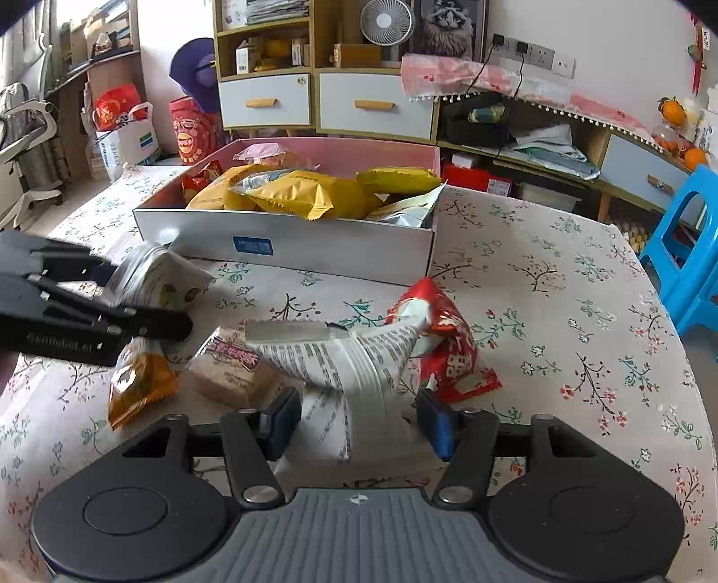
the spot at pixel (422,322) z-depth	15.1 centimeters
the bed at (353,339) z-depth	no bed in this image
floral tablecloth (x, y)	(561,314)
brown square snack (x, y)	(234,363)
deeper of the spot at pixel (83,363) and the spot at pixel (283,140)	the spot at pixel (283,140)
the red packet at (453,350) z-depth	15.7 centimeters
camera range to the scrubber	no scrubber visible
